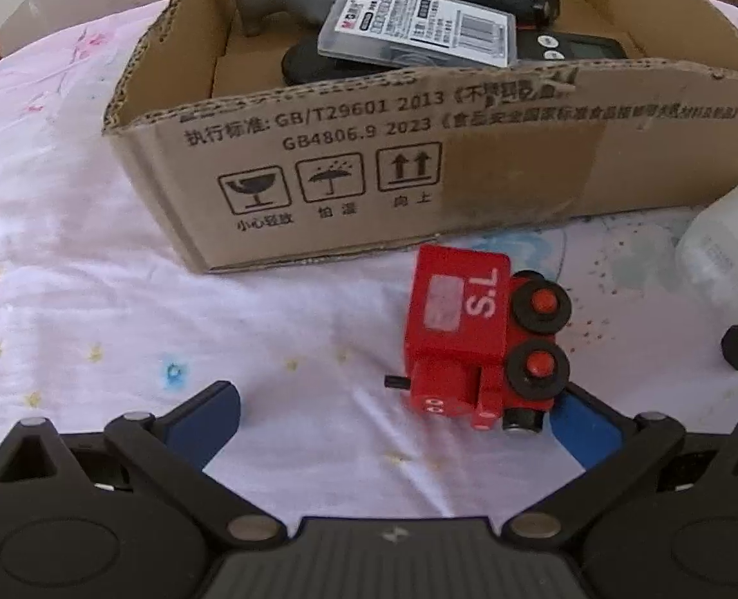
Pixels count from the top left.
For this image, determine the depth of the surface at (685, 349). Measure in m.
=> 0.154 meters
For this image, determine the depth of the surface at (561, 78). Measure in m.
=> 0.117 meters
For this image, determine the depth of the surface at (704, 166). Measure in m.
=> 0.154 meters
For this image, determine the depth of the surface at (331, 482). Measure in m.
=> 0.141 meters
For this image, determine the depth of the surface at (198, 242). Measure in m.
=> 0.160 meters
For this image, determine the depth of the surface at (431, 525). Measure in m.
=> 0.062 meters
